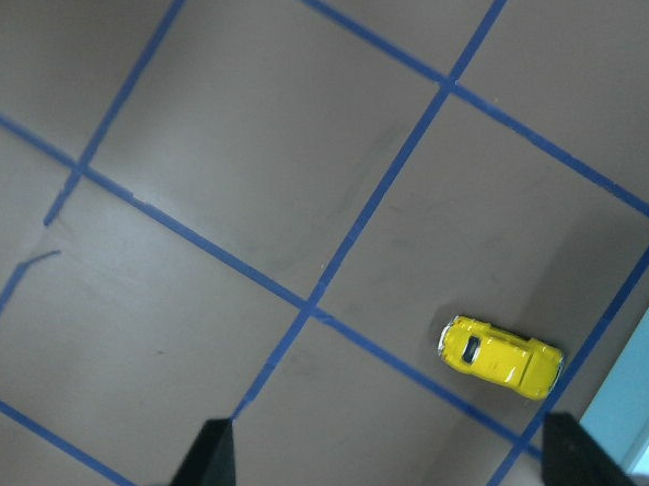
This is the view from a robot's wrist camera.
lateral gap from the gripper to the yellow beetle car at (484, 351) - Right 11 centimetres.
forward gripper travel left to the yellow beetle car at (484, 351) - 27 centimetres.
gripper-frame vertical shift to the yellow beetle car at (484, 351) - Down 6 centimetres.
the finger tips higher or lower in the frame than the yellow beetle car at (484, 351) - Lower.
